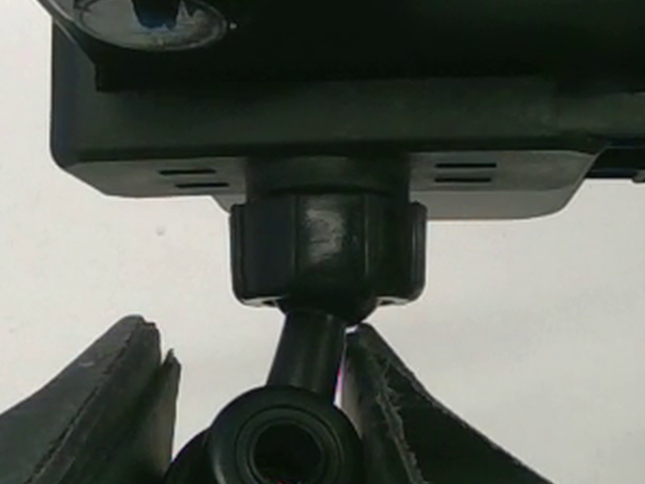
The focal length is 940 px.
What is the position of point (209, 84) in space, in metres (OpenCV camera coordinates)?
(-0.015, -0.020, 0.119)

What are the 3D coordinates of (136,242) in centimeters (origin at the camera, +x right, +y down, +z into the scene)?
(-9.2, 0.0, 45.3)

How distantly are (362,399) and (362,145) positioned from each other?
0.03 m

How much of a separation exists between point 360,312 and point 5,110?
428 mm

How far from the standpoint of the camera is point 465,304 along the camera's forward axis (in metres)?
0.43

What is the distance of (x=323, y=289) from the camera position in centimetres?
12.3

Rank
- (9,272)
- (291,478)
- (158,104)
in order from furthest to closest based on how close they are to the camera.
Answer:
(9,272) > (158,104) > (291,478)

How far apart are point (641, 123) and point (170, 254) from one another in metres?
0.35

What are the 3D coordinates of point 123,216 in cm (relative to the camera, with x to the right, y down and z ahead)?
(-10.0, -1.3, 46.2)

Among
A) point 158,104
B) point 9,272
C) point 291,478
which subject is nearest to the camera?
point 291,478

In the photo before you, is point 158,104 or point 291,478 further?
point 158,104

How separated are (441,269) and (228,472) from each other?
349 mm

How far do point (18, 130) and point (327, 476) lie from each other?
1.484ft

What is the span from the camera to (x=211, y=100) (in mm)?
119

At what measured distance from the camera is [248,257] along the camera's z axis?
12.8cm

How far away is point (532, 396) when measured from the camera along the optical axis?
0.40m

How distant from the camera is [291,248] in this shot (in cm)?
12.4

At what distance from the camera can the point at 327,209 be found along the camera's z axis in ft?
0.40

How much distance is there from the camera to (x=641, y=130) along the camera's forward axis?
0.12 metres

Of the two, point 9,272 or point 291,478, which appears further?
point 9,272

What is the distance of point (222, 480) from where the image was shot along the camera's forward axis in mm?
95

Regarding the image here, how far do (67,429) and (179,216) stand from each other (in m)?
0.37
